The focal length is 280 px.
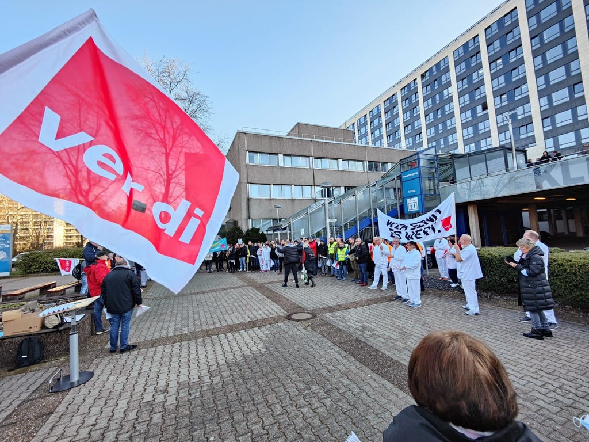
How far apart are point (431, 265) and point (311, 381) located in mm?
13369

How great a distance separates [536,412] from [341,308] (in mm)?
5025

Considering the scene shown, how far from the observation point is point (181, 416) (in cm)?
350

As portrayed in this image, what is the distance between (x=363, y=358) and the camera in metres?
4.78

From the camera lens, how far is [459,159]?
21.5 metres

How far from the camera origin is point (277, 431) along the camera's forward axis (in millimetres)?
3135

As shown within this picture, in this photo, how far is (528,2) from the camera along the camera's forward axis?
44031 mm

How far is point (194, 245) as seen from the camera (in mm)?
2184

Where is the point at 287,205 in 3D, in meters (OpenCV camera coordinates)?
(-0.72, -1.72, 30.75)

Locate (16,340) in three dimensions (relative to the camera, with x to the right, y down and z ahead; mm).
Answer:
(-5223, 2242, 5312)

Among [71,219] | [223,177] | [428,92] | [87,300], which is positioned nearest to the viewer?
[71,219]

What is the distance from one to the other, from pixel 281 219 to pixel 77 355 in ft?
84.7

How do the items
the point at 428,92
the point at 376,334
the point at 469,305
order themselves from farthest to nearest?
the point at 428,92
the point at 469,305
the point at 376,334

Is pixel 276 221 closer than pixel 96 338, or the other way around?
pixel 96 338

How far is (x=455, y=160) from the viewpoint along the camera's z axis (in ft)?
71.0

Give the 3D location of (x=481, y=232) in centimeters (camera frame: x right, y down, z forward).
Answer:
(1394, 88, 2112)

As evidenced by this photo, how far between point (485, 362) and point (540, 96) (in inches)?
2318

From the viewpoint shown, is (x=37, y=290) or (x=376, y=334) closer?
(x=376, y=334)

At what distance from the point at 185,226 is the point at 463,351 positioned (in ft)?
6.41

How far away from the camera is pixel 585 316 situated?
6180mm

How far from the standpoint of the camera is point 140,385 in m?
4.35

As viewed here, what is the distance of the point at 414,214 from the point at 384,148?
70.2ft
